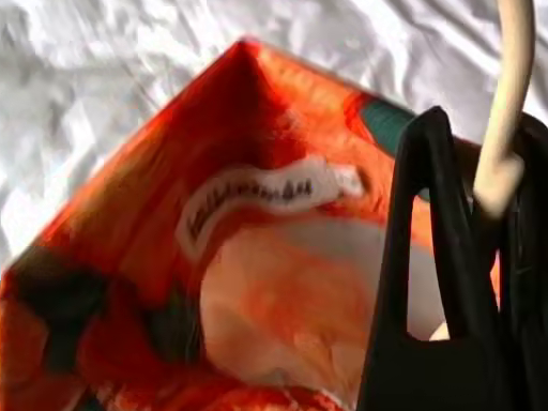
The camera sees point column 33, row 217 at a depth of 53.9 centimeters.
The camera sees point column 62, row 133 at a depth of 57.1 centimeters.
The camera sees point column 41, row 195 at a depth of 54.7 centimeters.
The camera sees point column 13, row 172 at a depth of 56.0 centimeters.
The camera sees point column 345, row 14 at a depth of 58.8 centimeters.
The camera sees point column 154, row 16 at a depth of 61.6 centimeters.
